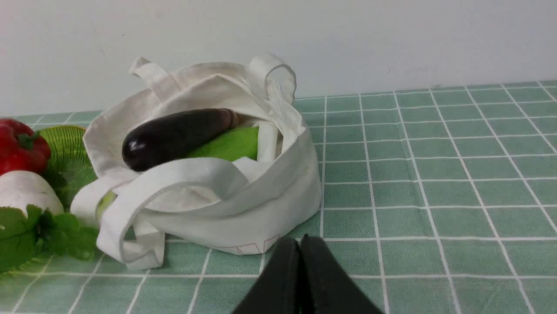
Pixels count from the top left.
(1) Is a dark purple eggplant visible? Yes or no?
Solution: yes
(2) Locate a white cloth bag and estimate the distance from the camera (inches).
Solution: column 261, row 200, 12.4 inches
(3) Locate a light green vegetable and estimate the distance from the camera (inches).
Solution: column 230, row 143, 16.8 inches
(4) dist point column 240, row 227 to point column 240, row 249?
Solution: 1.0 inches
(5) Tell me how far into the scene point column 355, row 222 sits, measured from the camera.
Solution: 14.8 inches
